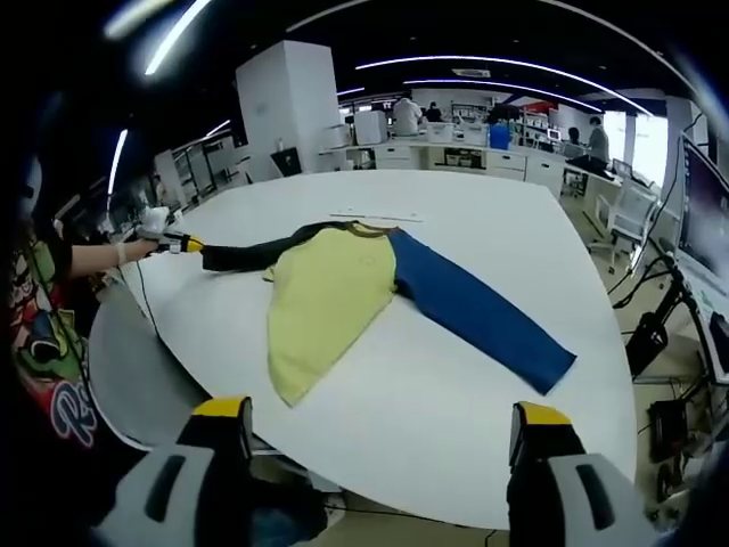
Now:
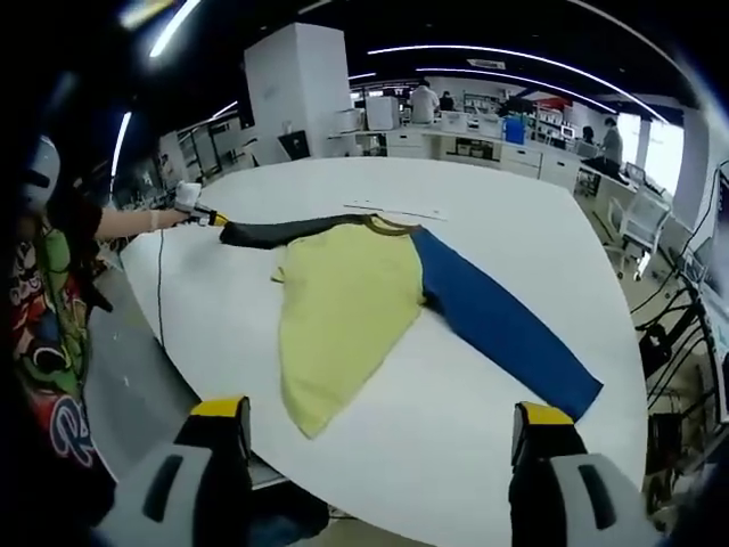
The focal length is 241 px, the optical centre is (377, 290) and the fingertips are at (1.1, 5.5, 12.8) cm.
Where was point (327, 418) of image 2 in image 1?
[307, 388]
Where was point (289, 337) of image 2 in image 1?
[277, 325]
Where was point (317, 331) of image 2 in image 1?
[300, 317]
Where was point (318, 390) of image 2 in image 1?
[299, 364]
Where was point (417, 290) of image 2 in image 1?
[390, 280]
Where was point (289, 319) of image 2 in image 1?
[277, 310]
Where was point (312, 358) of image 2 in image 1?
[295, 339]
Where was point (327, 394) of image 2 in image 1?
[307, 368]
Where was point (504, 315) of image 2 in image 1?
[472, 298]
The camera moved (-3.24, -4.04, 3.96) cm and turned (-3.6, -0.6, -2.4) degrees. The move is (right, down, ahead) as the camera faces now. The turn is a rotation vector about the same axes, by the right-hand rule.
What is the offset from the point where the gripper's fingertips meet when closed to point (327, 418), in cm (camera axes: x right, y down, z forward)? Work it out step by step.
In image 1: (307, 388)
Lens distortion: too large to triangulate
Estimated depth: about 23.7 cm
Right of the camera: about -5.5 cm
Down from the camera: about 14.2 cm
Offset = (right, down, depth) - fingertips = (-5.5, 14.2, 23.7) - (1.1, 5.5, 12.8) = (-6.6, 8.7, 10.9) cm
If I closed now, would that point be between the fingertips? no
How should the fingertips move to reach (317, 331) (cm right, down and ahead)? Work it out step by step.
In image 1: (300, 317)
Lens distortion: small
Without the rotation = (300, 317) rotated by (3.6, 0.6, 2.4) degrees = (302, 299)
Parallax in y = 299 - 331 = -32 px
Pixels from centre = 299 - 290 = 9 px
Depth = (focal length * move down - pixels from centre * move ahead) / parallax = (241 * (-4.04) - 9 * 3.96) / (-32) = (-973.64 - 35.64) / (-32) = -1009.28 / (-32) = 31.5 cm
Right of the camera: about -8.2 cm
Down from the camera: about 5.4 cm
Offset = (right, down, depth) - fingertips = (-8.2, 5.4, 31.5) - (1.1, 5.5, 12.8) = (-9.3, -0.1, 18.7) cm
If I closed now, would that point be between the fingertips? no
